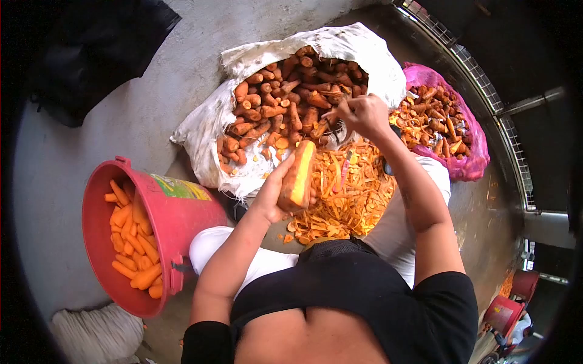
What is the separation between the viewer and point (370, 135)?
30.5cm

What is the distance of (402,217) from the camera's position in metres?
0.36

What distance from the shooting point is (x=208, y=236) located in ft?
1.22

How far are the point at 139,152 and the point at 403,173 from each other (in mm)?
849

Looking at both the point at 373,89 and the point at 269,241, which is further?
the point at 269,241

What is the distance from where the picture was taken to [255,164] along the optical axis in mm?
826

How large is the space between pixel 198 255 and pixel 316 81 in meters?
0.77

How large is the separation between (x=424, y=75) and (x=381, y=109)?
847mm

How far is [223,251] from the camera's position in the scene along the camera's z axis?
0.31 metres

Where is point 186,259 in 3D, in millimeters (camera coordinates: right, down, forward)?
(-280, 171, 379)

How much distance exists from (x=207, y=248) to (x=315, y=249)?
23.2 cm

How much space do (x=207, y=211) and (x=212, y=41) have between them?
2.083 ft

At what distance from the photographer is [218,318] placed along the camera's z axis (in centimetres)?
23.5

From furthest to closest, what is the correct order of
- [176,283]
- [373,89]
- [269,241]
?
[269,241] > [373,89] > [176,283]

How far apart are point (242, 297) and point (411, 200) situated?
0.34 meters

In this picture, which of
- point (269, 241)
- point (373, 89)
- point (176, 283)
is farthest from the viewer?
point (269, 241)

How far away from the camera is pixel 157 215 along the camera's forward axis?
311mm

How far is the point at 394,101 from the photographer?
0.66 m

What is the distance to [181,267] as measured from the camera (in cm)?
32.4

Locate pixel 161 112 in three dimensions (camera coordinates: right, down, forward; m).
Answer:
(-0.517, -0.295, 0.515)

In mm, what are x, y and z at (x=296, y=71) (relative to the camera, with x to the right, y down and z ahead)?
(-8, -543, 717)

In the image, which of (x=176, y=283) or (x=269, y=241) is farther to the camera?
(x=269, y=241)
